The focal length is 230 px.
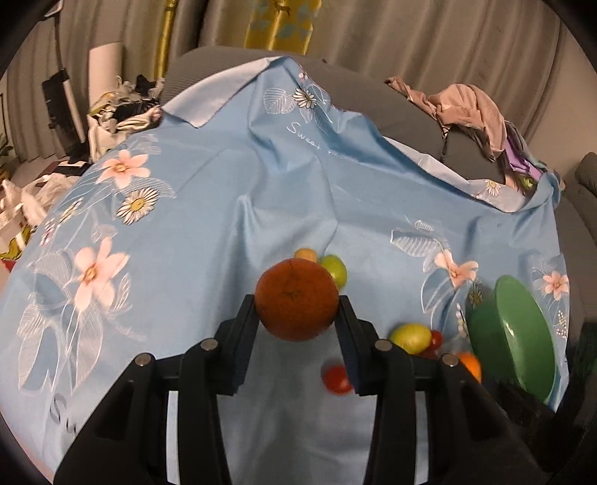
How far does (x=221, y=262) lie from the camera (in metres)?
0.20

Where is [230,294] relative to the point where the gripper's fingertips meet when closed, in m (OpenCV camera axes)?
(-0.060, 0.009, 0.059)

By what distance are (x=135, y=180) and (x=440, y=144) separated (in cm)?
68.6

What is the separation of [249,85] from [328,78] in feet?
0.60

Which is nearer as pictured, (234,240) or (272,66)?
(234,240)

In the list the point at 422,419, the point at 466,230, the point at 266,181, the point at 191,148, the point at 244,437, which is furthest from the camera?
the point at 466,230

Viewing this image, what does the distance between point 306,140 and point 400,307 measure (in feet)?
1.30

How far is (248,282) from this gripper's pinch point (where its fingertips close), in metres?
0.10

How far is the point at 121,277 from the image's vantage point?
0.594ft

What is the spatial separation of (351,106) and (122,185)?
47.2 cm

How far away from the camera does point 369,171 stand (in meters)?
0.48

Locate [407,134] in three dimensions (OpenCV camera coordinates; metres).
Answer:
(0.267, -0.270, 0.471)

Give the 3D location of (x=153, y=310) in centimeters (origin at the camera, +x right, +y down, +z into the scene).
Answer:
(-13.5, 6.2, 17.5)

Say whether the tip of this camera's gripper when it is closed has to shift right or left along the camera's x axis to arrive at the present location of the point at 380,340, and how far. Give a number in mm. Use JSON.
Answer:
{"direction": "right", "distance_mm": 30}

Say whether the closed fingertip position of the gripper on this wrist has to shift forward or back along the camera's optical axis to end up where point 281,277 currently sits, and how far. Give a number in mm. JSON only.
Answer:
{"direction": "back", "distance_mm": 29}

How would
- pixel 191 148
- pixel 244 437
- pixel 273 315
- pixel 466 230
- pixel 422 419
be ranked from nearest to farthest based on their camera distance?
pixel 273 315
pixel 244 437
pixel 422 419
pixel 191 148
pixel 466 230

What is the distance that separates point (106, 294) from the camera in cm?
16.3

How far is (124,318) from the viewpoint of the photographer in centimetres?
15.8

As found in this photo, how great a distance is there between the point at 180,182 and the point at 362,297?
29.1cm

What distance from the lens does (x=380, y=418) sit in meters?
0.04

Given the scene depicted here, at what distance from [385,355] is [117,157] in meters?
0.45

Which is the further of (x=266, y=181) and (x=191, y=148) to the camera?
(x=191, y=148)

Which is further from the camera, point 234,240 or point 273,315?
point 234,240

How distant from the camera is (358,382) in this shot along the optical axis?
6.5 centimetres

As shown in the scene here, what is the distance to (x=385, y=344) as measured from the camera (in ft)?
0.24

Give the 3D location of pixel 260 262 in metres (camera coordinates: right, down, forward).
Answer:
(-0.040, 0.019, 0.237)

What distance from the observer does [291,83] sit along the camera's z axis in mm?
410
